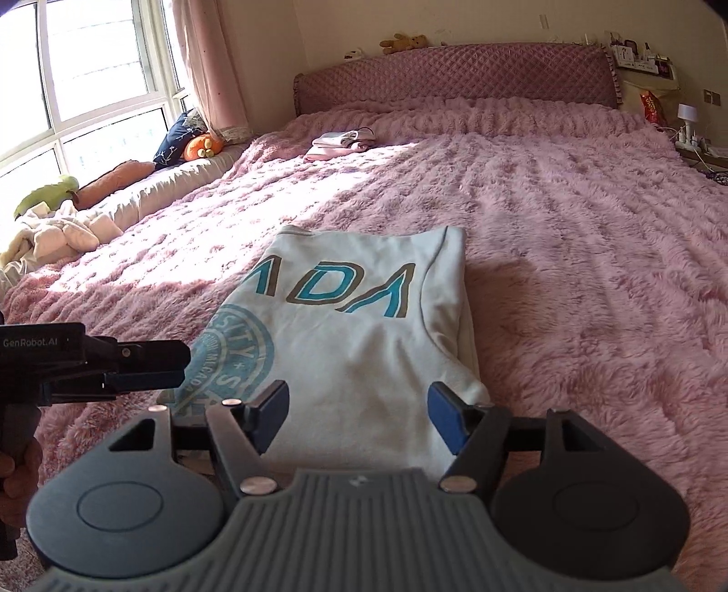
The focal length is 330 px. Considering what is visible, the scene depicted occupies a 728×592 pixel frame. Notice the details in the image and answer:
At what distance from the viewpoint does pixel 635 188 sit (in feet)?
1.631

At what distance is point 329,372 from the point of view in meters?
0.234

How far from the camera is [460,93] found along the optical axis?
1603mm

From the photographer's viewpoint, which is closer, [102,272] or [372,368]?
[372,368]

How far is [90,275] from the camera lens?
64.8cm

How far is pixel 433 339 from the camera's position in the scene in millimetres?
225

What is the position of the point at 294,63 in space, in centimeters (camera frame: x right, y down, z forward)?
(-45.3, -171.8, 194.3)

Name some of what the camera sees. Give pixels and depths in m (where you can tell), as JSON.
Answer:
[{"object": "window seat", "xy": [137, 191]}, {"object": "cluttered nightstand", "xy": [692, 141]}, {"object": "quilted headboard", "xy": [455, 78], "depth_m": 1.582}]

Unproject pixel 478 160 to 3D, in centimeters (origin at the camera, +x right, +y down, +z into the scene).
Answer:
(34.3, -41.9, 87.4)

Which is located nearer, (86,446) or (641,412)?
(641,412)

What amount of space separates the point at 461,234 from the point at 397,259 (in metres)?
0.076

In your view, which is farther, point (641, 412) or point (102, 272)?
point (102, 272)

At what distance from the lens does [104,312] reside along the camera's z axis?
479 mm

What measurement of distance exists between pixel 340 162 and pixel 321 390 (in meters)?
1.088

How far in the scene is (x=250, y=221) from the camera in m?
0.659

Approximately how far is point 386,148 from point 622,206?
1.020 metres

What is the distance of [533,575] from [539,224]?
0.468 m

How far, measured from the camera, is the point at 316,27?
1863mm
